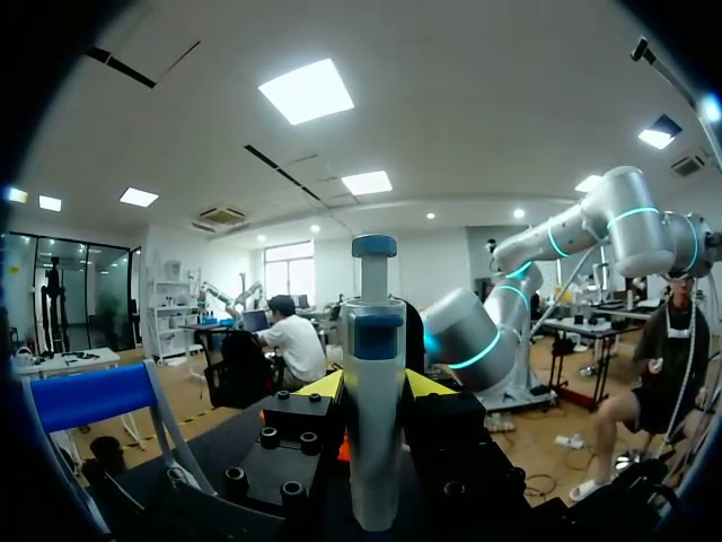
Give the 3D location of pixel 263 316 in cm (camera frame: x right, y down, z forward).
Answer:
(-113.5, 35.5, 229.7)

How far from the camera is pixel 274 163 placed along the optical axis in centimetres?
232.7

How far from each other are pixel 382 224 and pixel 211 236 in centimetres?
386.3

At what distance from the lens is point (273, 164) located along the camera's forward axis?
2340 mm

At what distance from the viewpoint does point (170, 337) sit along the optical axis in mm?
3132

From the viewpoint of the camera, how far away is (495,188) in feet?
10.414

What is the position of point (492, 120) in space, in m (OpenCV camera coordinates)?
(1.128, -1.529, 1.665)

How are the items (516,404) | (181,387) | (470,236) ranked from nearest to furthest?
(516,404) → (181,387) → (470,236)

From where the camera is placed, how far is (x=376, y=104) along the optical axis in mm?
1588

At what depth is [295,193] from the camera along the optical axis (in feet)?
10.653

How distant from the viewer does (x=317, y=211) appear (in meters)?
4.029

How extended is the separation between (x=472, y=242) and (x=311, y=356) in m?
4.590

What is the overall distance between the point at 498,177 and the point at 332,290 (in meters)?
4.287

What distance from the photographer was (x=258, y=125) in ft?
5.334

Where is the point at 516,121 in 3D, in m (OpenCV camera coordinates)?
(1.368, -1.537, 1.590)

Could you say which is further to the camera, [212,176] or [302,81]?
[212,176]

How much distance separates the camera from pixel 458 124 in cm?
182.0

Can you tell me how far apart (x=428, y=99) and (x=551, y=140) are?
1503 mm

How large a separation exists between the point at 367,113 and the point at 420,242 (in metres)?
3.857

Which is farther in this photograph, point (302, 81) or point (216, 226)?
point (216, 226)

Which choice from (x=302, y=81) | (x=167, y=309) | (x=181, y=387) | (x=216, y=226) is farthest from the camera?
(x=216, y=226)

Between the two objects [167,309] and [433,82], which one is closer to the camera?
[433,82]

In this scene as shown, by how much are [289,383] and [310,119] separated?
2211 mm
